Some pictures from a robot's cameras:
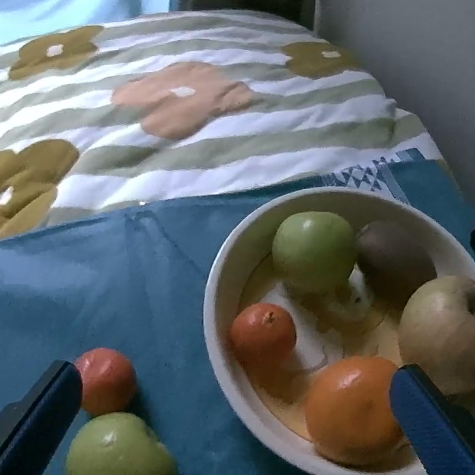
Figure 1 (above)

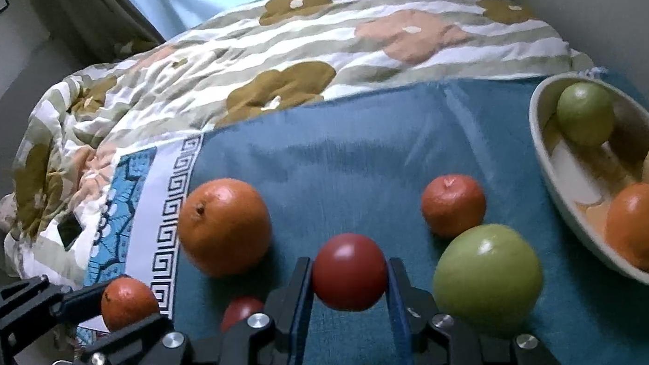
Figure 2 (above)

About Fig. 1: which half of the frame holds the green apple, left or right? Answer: left
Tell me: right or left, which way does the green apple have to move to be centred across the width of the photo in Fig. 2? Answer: left
